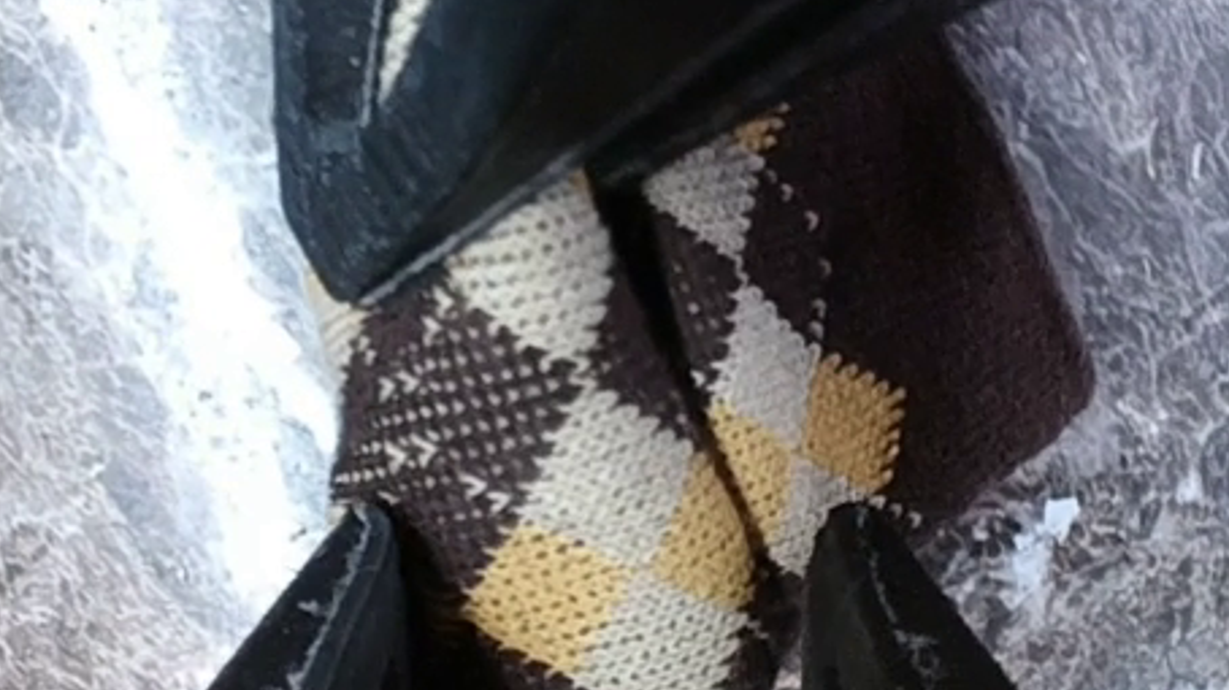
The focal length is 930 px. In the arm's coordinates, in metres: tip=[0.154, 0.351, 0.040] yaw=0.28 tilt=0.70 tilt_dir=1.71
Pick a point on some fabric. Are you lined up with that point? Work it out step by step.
Fabric: at (613, 423)
Going straight down, the gripper lands at: (613, 554)
Gap right in the image: about -0.001 m
Gap up in the image: about 0.013 m
Image right, in the arm's axes = (cos(yaw), sin(yaw)) = (cos(0.28), sin(0.28)) = (0.961, 0.276)
Image up, in the arm's axes = (-sin(yaw), cos(yaw)) = (-0.276, 0.961)
Move = gap right * image right + gap up * image up = -0.001 * (0.961, 0.276) + 0.013 * (-0.276, 0.961) = (-0.005, 0.012) m
Target = tip + move = (0.154, 0.351) + (-0.005, 0.012) = (0.149, 0.363) m
Distance to move = sqrt((-0.005)^2 + 0.012^2) = 0.013 m
Lined up (within 0.02 m)? 0.013 < 0.02, so yes
